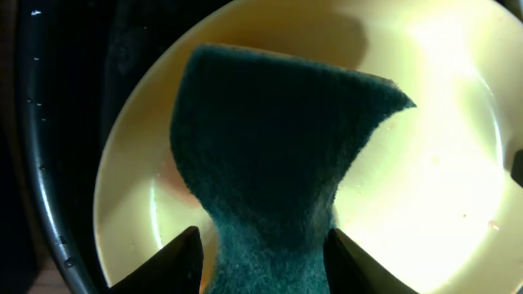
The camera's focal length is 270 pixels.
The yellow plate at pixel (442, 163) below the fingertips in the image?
no
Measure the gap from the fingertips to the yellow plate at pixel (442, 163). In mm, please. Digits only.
90
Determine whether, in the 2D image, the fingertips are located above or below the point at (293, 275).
above
